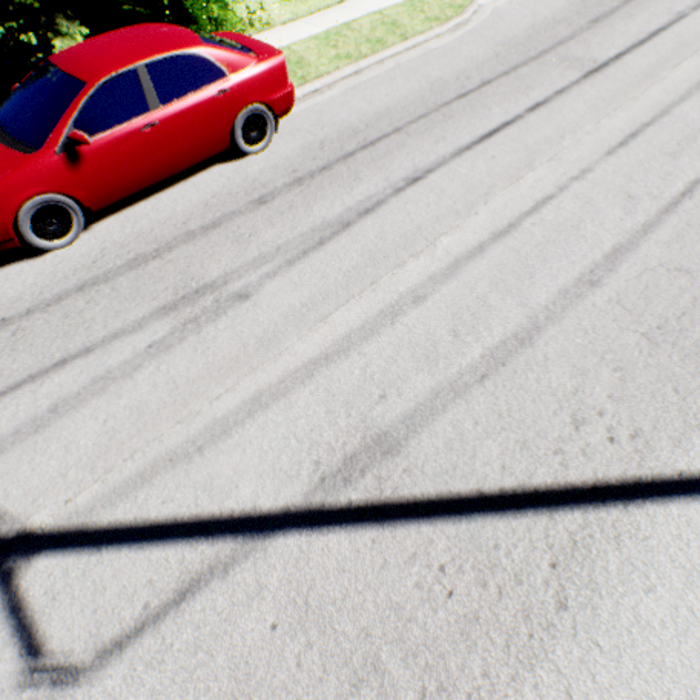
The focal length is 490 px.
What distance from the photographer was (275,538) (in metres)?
3.59

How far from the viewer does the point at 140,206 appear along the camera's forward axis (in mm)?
6568

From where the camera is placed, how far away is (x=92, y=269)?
5.75m

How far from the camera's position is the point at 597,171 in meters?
6.27

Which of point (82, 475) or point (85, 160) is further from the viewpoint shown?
point (85, 160)

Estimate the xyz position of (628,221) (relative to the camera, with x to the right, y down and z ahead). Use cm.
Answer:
(320, -148, 557)

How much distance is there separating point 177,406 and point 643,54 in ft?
32.3

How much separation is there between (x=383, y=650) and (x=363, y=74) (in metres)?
9.13

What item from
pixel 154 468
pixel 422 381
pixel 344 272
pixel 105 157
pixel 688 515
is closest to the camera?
pixel 688 515

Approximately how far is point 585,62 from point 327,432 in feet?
28.0

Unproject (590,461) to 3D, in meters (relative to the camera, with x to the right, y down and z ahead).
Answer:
(1.83, 0.84, 3.78)

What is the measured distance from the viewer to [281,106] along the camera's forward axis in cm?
712

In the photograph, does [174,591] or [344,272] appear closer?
[174,591]

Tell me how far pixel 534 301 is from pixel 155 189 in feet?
17.4

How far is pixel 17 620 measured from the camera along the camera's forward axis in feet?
11.1

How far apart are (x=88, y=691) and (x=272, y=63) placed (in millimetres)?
7136

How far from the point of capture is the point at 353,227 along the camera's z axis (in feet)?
19.3

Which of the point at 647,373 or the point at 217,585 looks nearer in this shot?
the point at 217,585

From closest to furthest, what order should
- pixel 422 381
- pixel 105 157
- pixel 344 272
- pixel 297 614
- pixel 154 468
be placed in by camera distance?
pixel 297 614 < pixel 154 468 < pixel 422 381 < pixel 344 272 < pixel 105 157

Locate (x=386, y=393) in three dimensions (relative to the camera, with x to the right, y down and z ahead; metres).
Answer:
(0.32, 0.37, 4.31)

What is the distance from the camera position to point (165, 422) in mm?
4289

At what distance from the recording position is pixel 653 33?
29.9 ft

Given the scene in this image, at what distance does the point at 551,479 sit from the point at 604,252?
2.83 metres
